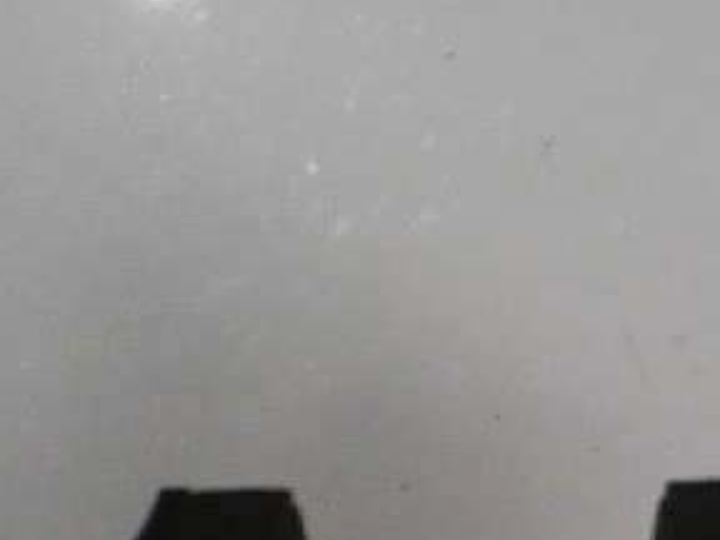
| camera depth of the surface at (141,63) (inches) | 13.2 |
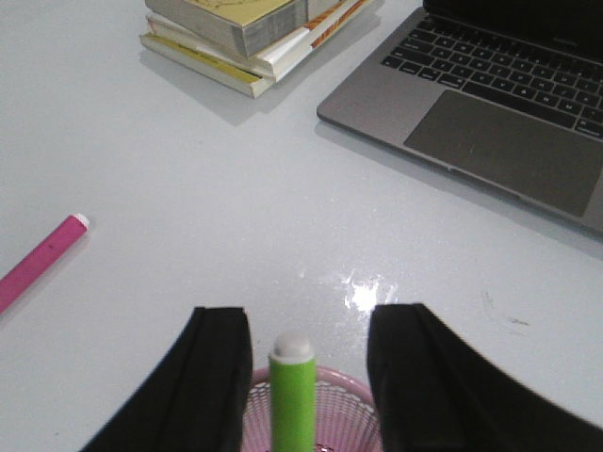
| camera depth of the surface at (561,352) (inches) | 10.9 |
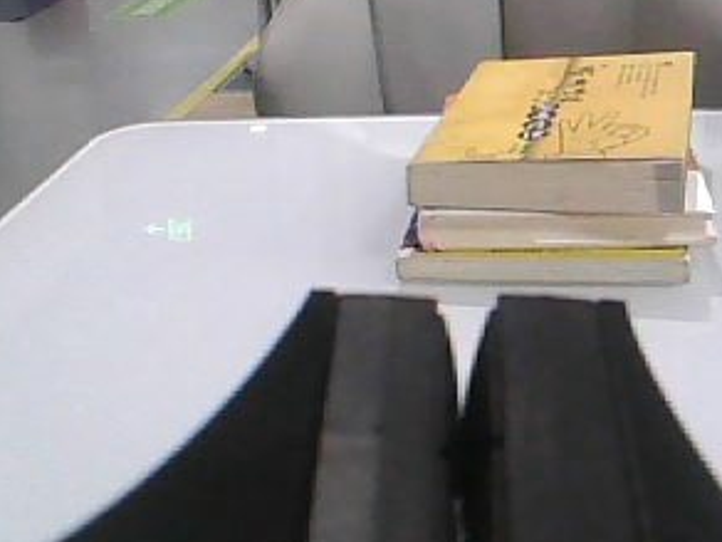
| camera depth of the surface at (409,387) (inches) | 4.0 |
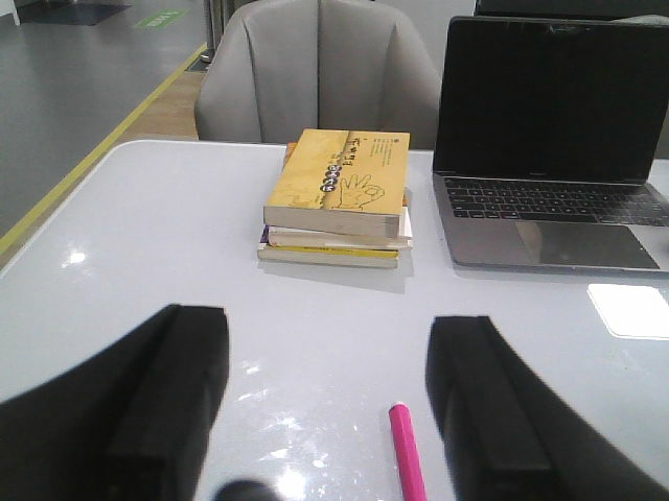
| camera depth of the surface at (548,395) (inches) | 3.3 |
